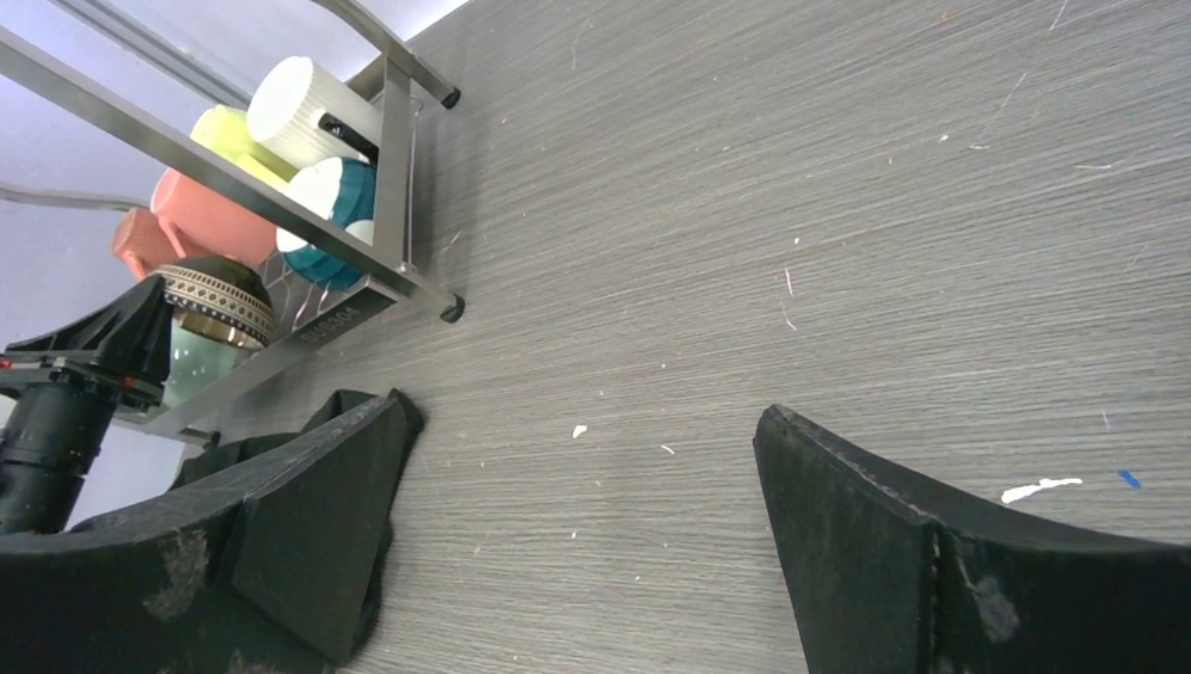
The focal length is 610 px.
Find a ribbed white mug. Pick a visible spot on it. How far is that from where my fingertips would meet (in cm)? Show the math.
Where the fingertips would meet: at (576, 418), depth ≈ 14.9 cm
Ribbed white mug: at (304, 98), depth ≈ 49.3 cm
Ahead = object depth - fingertip depth = 49.3 - 14.9 = 34.4 cm
Right of the fingertips ≈ -23.0 cm
Down from the fingertips ≈ -21.9 cm
Straight-line distance = sqrt(ahead^2 + right^2 + down^2) = sqrt(34.4^2 + (-23.0)^2 + (-21.9)^2) = 46.8 cm
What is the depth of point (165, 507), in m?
0.083
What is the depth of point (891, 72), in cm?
34.1
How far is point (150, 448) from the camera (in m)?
0.752
